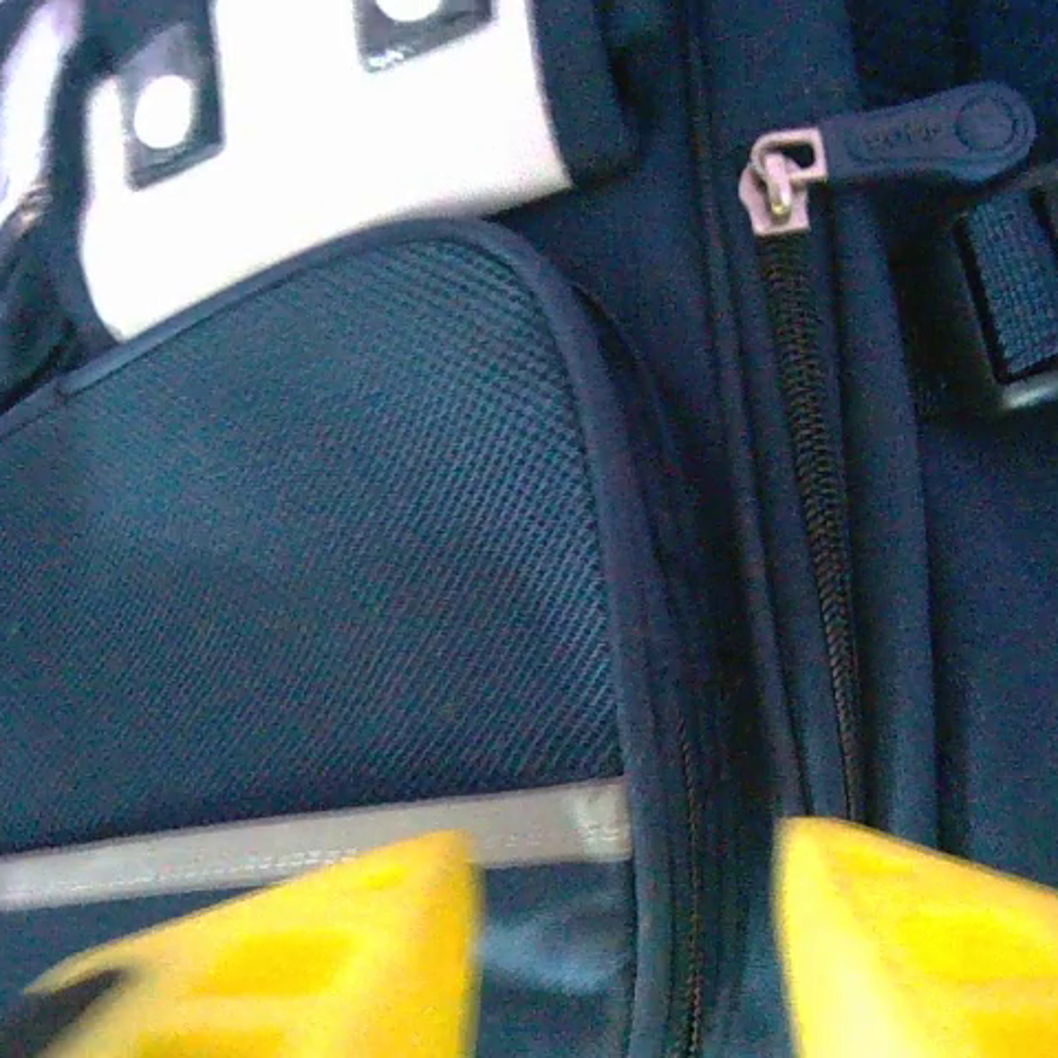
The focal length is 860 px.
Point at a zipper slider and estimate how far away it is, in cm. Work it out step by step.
Pixel: (966, 133)
Edges: (739, 193), (1034, 121)
Span in the image = √((1034 - 739)² + (193 - 121)²) = 304 px
Physical span ≈ 4.4 cm
Depth = focal length × physical span / span in the image = 860 × 4.4 / 304 = 12.4 cm
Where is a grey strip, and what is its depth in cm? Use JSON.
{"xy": [56, 880], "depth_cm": 17.4}
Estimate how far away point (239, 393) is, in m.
0.154
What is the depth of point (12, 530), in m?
0.189
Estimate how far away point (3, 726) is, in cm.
18.6
